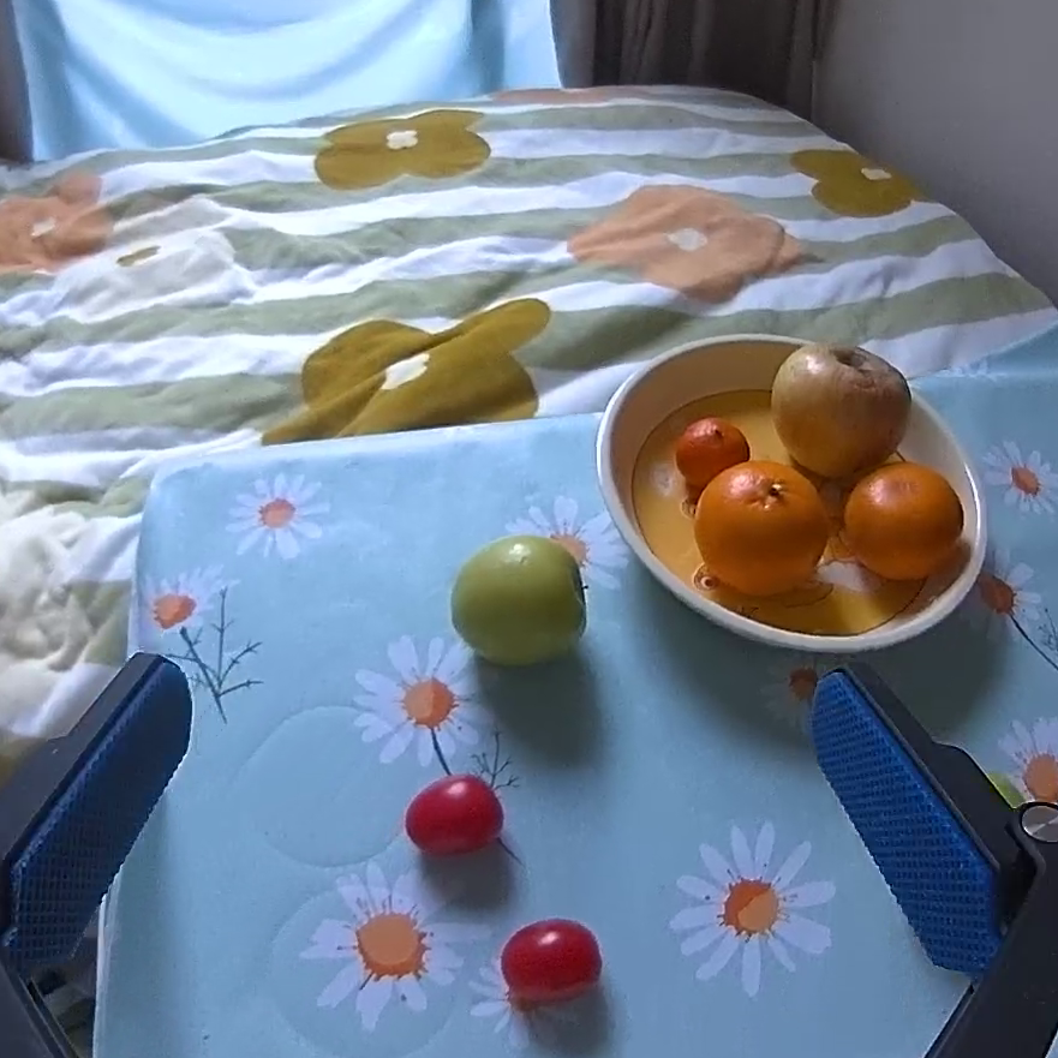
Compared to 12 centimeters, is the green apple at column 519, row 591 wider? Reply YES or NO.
NO
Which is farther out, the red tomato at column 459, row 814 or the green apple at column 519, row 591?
I'd go with the green apple.
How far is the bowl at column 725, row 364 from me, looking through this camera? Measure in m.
Maybe 0.403 meters.
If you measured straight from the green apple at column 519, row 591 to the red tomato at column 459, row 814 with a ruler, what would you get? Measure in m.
Approximately 0.087 meters.
